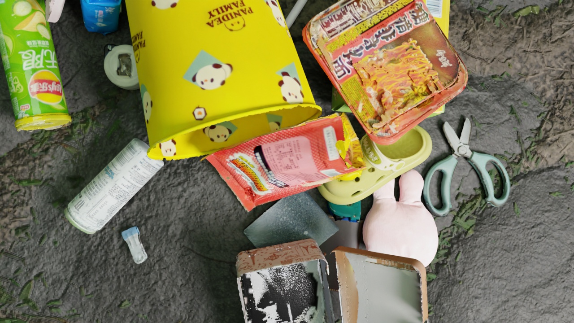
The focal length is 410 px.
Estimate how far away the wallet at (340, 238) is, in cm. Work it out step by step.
Endpoints: (362, 221), (328, 281)
Actual span ≈ 11.1 cm
Span in pixels = √((362 - 328)² + (281 - 221)²) = 69 px
Distance from the camera = focal length · actual span / span in pixels = 410 · 11.1 / 69 = 66.0 cm
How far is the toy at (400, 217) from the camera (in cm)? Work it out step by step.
Endpoints: (410, 169), (411, 258)
Actual span ≈ 14.0 cm
Span in pixels = √((411 - 410)² + (258 - 169)²) = 89 px
Distance from the camera = focal length · actual span / span in pixels = 410 · 14.0 / 89 = 64.5 cm
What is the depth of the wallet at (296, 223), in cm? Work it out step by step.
Endpoints: (254, 246), (312, 198)
Actual span ≈ 11.8 cm
Span in pixels = √((312 - 254)² + (246 - 198)²) = 75 px
Distance from the camera = focal length · actual span / span in pixels = 410 · 11.8 / 75 = 64.5 cm
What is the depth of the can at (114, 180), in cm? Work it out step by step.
Endpoints: (70, 223), (148, 145)
Actual span ≈ 16.1 cm
Span in pixels = √((148 - 70)² + (223 - 145)²) = 110 px
Distance from the camera = focal length · actual span / span in pixels = 410 · 16.1 / 110 = 60.0 cm
